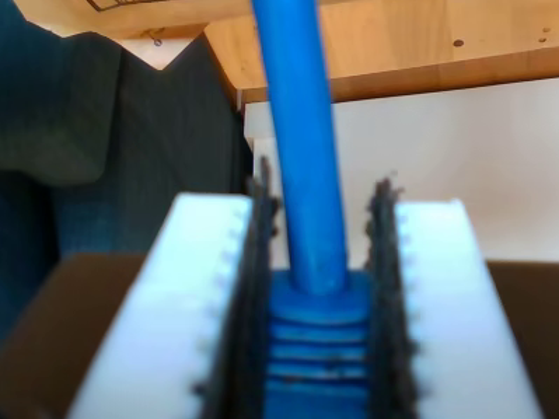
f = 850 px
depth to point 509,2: 59 centimetres.
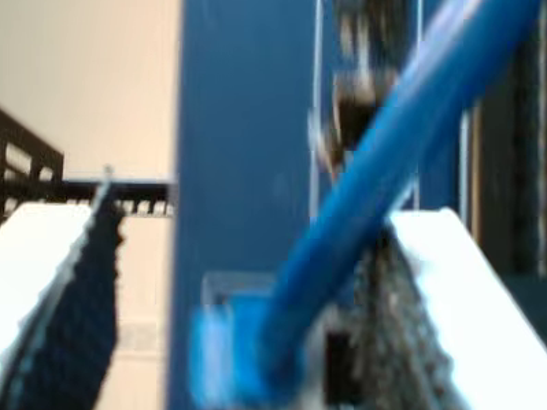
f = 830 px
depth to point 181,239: 14 centimetres.
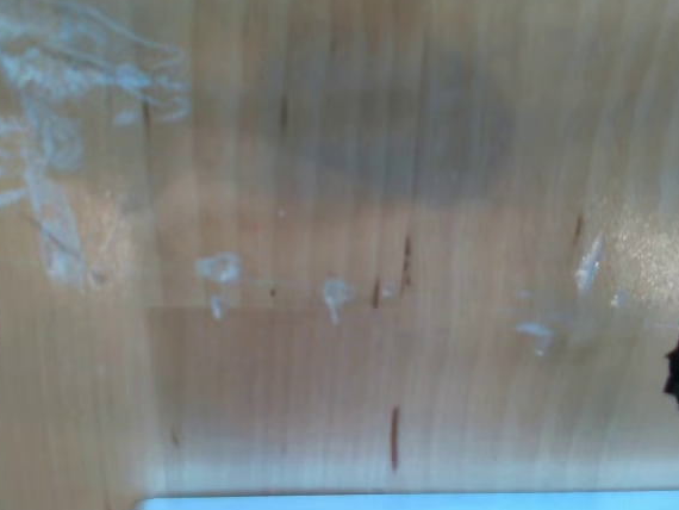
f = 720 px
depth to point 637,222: 12 centimetres.
